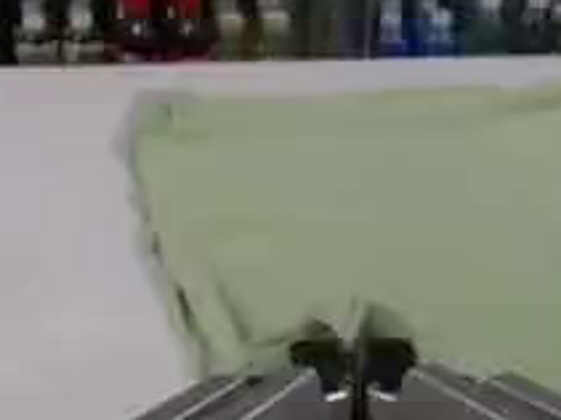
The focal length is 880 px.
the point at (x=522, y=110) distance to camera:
54.9 centimeters
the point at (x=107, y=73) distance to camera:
57.5 centimeters
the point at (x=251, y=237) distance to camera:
41.6 centimeters
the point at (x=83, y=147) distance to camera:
48.8 centimeters
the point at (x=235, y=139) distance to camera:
50.0 centimeters
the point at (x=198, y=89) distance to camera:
56.2 centimeters
